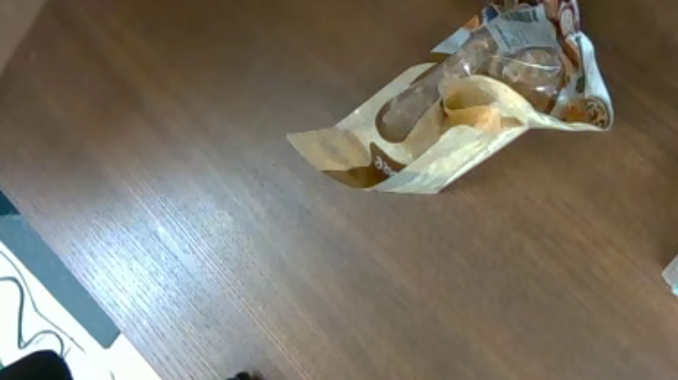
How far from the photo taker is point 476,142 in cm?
34.4

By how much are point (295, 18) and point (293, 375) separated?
0.272m

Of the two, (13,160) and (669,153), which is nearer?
(669,153)

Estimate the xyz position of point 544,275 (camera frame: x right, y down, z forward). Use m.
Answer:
(0.137, 0.057, 0.376)

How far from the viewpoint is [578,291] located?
367 mm

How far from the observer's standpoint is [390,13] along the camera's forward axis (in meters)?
0.418

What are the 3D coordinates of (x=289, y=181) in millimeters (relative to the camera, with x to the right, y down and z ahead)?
(-36, -6, 454)

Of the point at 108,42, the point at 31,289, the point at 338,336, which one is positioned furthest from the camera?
the point at 31,289

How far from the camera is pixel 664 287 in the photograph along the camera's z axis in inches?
13.57

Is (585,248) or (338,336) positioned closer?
(585,248)

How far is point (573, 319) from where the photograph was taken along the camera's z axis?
368 millimetres

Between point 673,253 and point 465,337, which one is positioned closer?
point 673,253

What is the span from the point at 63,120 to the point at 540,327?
0.439 m

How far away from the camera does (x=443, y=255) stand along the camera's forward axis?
0.404m

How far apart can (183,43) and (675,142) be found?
1.245ft

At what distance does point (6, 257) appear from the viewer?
1.882 meters

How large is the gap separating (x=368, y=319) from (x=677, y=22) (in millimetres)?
290

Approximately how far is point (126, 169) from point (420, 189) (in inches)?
10.60

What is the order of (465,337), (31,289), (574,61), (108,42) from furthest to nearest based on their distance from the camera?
(31,289) > (108,42) > (465,337) > (574,61)

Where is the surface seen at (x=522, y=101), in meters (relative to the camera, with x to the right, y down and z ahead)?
(0.107, -0.052, 0.327)

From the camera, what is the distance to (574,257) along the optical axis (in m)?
0.367

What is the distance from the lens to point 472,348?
39.7 centimetres

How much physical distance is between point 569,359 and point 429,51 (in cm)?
23.1
